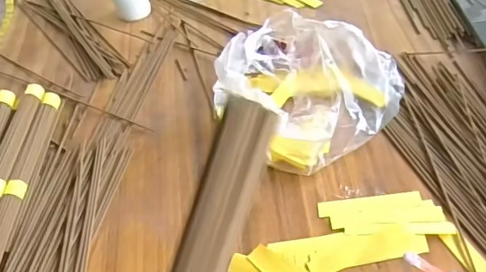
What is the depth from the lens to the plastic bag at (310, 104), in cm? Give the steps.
Edge pixels: (243, 31), (363, 145)
Actual size across the view ≈ 20.0 cm
Size in pixels = √((363 − 243)² + (145 − 31)²) = 166 px
Focal length ≈ 490 px
Depth = focal length × actual size / size in pixels = 490 × 20.0 / 166 = 59.0 cm
